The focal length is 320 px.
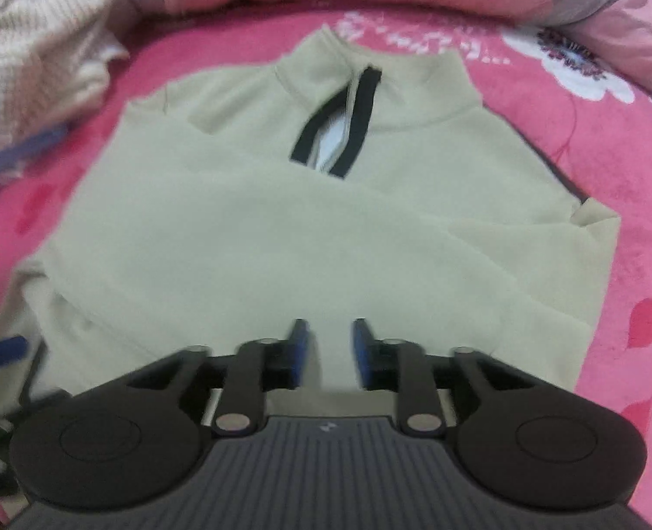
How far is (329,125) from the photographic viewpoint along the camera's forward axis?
18.5 centimetres

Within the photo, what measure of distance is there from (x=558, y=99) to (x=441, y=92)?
0.362ft

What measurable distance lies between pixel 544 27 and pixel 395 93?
0.273 meters

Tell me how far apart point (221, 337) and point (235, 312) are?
0.012m

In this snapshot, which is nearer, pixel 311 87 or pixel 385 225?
pixel 385 225

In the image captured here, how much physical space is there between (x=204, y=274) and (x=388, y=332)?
0.080 meters

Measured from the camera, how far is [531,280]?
123mm

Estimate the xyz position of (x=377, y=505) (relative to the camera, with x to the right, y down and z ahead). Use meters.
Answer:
(0.007, 0.036, 0.039)

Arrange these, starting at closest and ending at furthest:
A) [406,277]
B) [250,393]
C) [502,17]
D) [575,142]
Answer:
[250,393] < [406,277] < [575,142] < [502,17]

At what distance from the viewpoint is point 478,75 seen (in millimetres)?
193

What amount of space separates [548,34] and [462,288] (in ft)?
1.157

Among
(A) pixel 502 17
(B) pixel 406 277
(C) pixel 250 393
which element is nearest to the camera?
(C) pixel 250 393

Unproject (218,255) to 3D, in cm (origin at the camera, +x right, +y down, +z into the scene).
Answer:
(-4.7, -0.4, 13.6)

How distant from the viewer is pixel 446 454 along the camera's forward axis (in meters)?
0.046

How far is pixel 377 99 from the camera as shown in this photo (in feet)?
0.615

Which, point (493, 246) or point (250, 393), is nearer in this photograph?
point (250, 393)

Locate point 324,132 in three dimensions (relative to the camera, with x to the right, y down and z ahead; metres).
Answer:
(-0.001, -0.079, 0.183)

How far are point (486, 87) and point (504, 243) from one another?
137 mm

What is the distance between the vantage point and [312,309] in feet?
0.419

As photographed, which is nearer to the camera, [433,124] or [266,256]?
[266,256]

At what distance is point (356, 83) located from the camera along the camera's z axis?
7.44 inches

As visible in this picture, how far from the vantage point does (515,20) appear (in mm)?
239

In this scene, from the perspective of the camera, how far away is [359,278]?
0.129 metres
